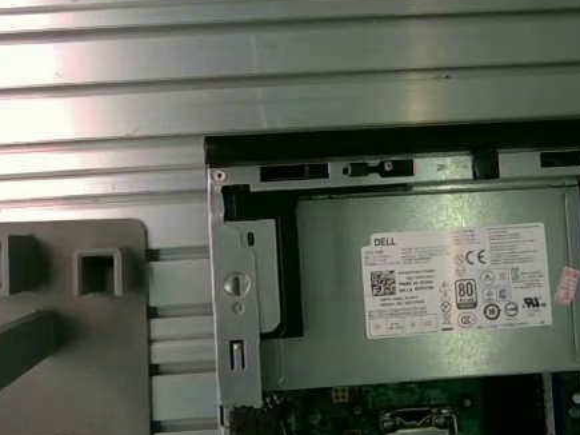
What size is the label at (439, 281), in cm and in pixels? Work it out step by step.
Physical span ≈ 7.6 cm
Opposite edges: (364, 287), (546, 273)
Span in the image = √((546 − 364)² + (287 − 273)²) = 183 px
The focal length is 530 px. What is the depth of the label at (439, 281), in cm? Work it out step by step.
Distance from the camera = focal length × physical span / span in the image = 530 × 7.6 / 183 = 22.0 cm
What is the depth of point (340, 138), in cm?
20.4
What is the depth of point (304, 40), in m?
0.377
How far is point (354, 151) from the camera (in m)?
0.204
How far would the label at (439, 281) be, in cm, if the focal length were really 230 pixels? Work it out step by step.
Distance from the camera = focal length × physical span / span in the image = 230 × 7.6 / 183 = 9.6 cm
